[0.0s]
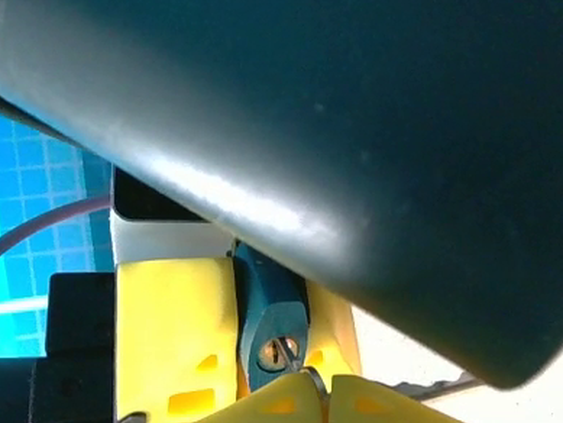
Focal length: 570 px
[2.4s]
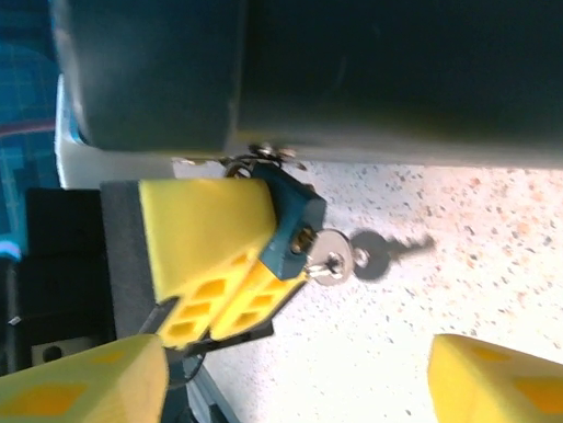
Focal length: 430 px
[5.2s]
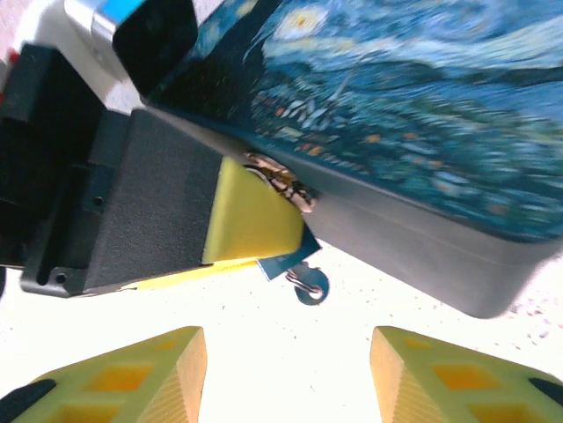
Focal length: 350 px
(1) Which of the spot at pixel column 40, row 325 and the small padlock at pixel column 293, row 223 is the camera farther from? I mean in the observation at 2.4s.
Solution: The spot at pixel column 40, row 325
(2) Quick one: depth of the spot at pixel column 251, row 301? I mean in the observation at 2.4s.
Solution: 0.142 meters
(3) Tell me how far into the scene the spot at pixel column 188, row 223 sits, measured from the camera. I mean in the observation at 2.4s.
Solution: 0.115 meters
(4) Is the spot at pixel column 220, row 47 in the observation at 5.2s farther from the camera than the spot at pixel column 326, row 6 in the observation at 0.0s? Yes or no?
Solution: Yes
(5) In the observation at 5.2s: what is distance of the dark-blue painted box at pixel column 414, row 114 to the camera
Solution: 0.101 meters
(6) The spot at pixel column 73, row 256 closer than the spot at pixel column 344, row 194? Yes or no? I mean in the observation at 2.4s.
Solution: Yes
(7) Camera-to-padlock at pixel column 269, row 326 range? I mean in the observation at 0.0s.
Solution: 0.110 meters
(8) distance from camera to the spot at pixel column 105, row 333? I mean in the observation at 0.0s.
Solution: 0.179 meters
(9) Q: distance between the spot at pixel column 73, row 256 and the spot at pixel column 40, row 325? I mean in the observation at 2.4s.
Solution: 0.025 meters
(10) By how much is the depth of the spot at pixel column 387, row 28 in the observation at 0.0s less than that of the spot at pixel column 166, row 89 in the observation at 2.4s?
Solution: 0.022 meters
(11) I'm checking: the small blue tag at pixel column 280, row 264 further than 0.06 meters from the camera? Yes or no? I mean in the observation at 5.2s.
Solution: Yes
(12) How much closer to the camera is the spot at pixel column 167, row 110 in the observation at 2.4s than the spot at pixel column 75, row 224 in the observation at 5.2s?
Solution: 0.048 meters
